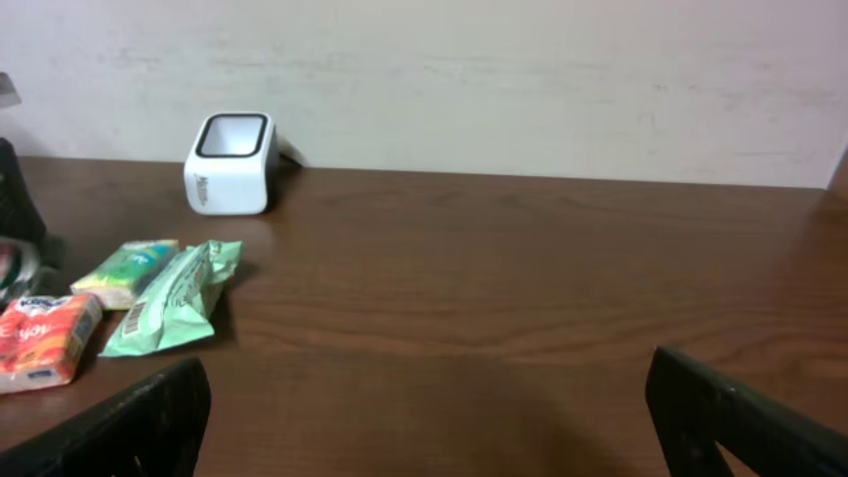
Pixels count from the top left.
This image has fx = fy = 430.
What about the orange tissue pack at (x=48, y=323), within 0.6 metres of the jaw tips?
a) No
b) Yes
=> b
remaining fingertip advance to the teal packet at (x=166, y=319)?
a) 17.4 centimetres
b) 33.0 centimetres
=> a
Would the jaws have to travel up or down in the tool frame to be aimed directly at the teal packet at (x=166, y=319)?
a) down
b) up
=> a
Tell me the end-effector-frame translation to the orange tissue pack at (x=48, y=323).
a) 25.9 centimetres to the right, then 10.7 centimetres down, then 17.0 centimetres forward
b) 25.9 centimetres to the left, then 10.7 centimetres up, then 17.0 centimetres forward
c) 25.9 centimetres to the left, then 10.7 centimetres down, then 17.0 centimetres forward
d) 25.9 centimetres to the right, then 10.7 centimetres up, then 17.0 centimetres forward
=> c
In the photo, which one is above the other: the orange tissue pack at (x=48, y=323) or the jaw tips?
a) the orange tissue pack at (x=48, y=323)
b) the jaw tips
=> a
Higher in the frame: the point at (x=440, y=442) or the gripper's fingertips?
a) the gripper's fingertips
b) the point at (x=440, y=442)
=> a
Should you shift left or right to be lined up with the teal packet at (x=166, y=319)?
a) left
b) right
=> a
